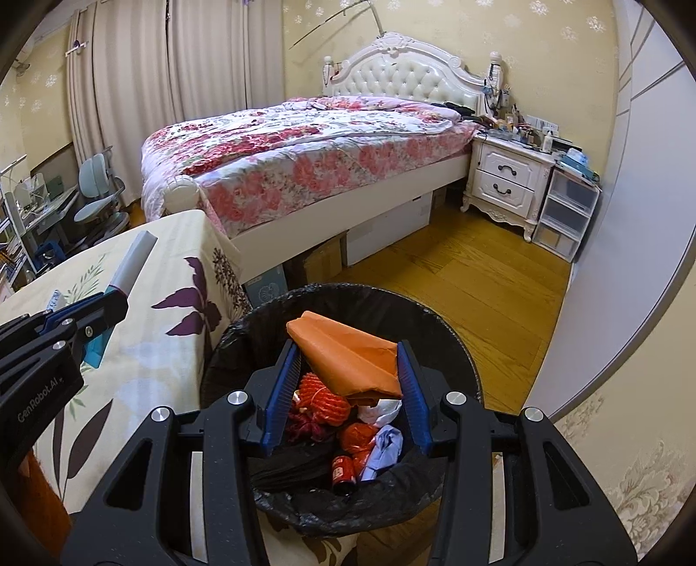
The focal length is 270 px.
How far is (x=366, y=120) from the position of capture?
40.49 inches

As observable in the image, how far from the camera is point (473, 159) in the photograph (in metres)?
1.45

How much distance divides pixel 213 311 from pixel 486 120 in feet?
6.31

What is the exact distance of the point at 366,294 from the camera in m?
0.33

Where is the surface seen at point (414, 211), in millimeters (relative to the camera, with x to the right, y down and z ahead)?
(356, -376, 1387)

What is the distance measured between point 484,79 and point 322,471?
2.23 m

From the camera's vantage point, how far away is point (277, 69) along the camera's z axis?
94.33 inches

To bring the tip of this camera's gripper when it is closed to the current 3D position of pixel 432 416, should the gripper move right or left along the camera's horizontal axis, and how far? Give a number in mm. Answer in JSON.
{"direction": "right", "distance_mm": 23}

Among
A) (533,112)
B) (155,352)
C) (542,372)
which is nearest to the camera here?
(155,352)

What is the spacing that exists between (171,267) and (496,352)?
39.93 inches

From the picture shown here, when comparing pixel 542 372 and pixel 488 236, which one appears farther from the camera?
pixel 488 236

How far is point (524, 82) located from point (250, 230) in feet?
6.62

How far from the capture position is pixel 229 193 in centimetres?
63.8

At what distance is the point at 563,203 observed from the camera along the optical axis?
116.3 cm

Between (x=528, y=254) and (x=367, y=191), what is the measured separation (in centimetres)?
106.9

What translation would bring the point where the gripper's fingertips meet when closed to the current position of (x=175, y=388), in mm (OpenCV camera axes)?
(-130, 43, 28)

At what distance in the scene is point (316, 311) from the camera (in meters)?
0.34

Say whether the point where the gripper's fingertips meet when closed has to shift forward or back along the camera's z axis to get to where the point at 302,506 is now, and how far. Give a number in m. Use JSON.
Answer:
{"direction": "forward", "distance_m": 0.020}

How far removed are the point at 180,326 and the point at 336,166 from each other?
78.0cm

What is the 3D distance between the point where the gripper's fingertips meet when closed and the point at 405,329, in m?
0.19

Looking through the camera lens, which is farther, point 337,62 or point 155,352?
point 337,62

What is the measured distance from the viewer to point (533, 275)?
1.20 meters

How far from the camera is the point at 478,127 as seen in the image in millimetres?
1370

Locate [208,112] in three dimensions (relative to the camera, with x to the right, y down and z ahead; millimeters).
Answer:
(-1505, -1804, 2174)

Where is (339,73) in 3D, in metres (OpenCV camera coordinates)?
(-0.093, -2.162, 2.183)

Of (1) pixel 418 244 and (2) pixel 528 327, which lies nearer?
(2) pixel 528 327

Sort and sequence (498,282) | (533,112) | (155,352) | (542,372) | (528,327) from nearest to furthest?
(155,352), (542,372), (528,327), (498,282), (533,112)
